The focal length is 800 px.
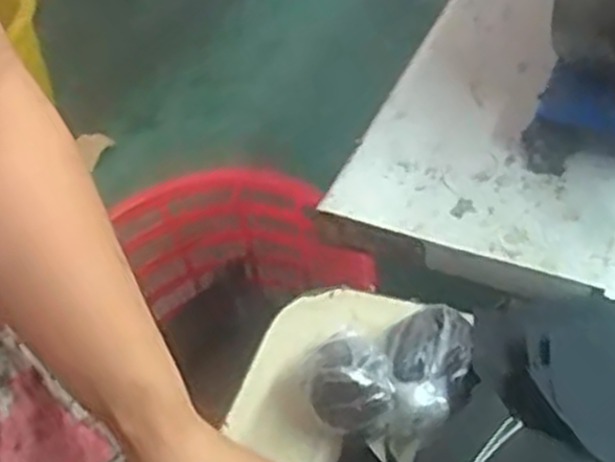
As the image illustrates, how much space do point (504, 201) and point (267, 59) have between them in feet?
4.514

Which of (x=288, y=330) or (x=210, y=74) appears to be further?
(x=210, y=74)

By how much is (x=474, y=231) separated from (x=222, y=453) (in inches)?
10.57

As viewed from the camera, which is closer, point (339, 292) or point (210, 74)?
point (339, 292)

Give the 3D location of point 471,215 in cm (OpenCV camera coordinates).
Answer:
(13.2, -1.2, 62.8)

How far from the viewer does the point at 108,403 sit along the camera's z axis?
0.442 meters

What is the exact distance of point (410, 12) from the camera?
1.937 m

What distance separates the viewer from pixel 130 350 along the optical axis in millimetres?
445

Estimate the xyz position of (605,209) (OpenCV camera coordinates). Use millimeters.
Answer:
(237, -16, 605)

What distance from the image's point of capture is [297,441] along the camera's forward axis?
559 mm

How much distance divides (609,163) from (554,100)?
7.9 cm

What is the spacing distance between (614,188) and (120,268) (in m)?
0.384

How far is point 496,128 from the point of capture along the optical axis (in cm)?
68.3

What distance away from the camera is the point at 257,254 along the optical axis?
1374mm

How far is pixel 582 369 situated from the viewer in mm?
472

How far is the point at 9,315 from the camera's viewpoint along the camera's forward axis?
447 mm

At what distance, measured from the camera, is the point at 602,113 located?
58.6 cm

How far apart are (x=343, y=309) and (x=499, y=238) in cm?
13.0

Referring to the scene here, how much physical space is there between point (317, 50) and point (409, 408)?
1.521m

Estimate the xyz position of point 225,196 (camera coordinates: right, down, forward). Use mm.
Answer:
(-120, -58, 1329)
